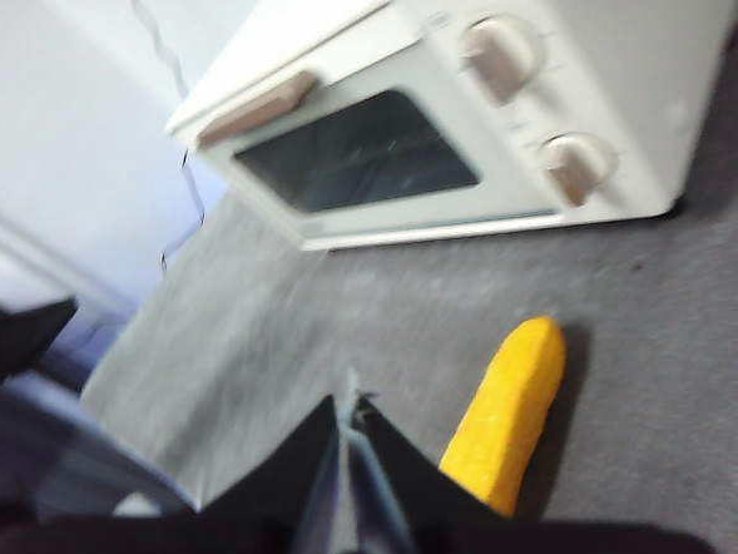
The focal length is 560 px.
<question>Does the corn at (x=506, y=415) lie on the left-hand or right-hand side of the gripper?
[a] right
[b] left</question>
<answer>a</answer>
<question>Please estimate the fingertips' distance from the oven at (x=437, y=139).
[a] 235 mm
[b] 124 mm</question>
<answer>a</answer>
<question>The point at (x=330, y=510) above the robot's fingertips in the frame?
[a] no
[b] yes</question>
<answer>a</answer>
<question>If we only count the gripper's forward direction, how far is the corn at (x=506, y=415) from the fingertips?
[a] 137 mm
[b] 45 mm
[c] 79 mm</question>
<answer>a</answer>
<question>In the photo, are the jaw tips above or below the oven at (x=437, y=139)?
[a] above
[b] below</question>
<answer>b</answer>
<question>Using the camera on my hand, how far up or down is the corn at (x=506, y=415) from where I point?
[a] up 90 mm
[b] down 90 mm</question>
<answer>b</answer>
